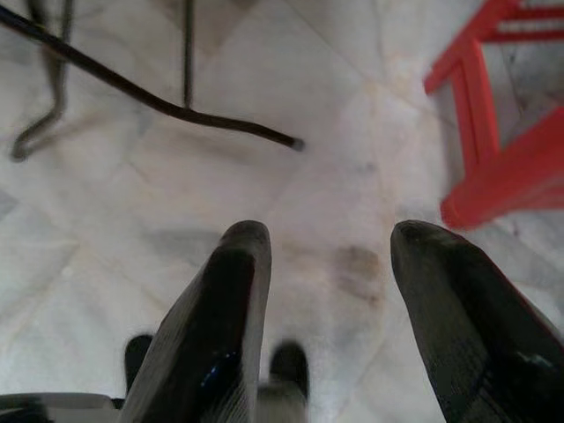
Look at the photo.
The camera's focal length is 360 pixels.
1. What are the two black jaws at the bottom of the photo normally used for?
Gripping objects
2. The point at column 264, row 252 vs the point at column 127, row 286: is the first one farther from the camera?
no
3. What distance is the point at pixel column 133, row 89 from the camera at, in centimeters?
about 56.1 cm
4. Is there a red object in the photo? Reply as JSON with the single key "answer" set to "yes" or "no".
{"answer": "yes"}
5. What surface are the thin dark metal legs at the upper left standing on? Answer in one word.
Floor
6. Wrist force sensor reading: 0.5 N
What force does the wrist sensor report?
The wrist force sensor reports 0.5 N.
